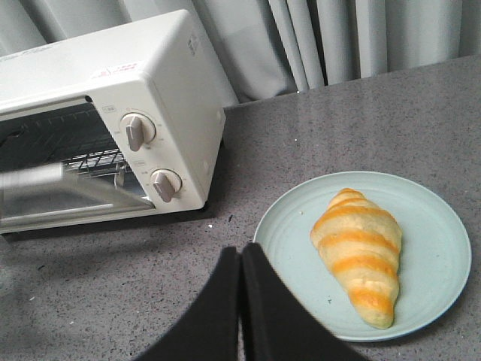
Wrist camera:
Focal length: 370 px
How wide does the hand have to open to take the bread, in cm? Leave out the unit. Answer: 8.0
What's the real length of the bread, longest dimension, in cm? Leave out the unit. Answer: 11.7
